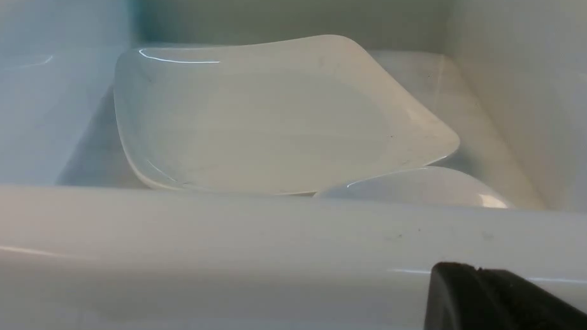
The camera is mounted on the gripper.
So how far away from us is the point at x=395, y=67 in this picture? 57.5 cm
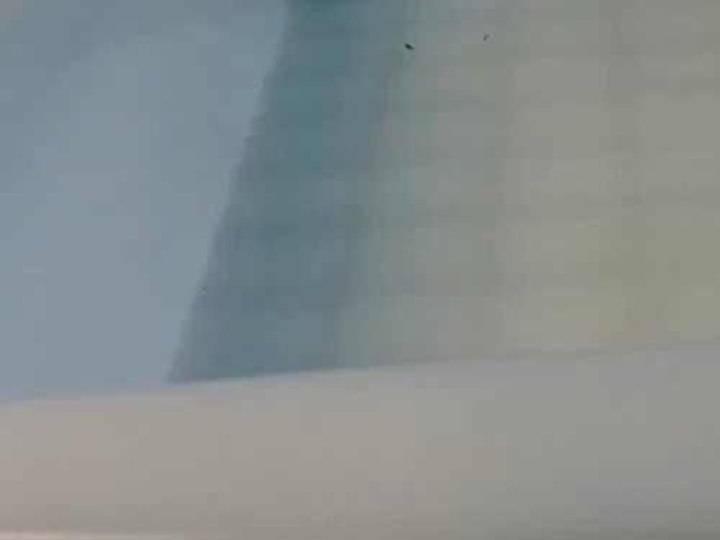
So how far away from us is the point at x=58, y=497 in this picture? 14.2 cm
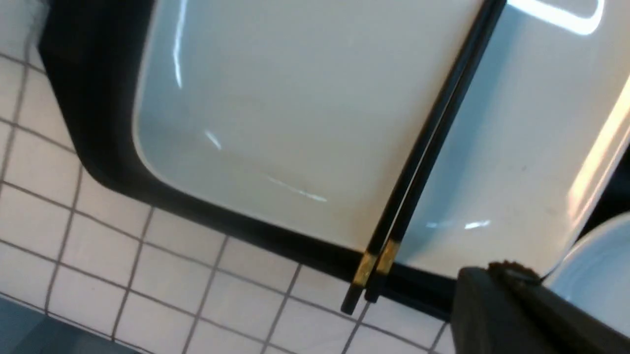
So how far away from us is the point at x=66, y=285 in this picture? 28.7 cm
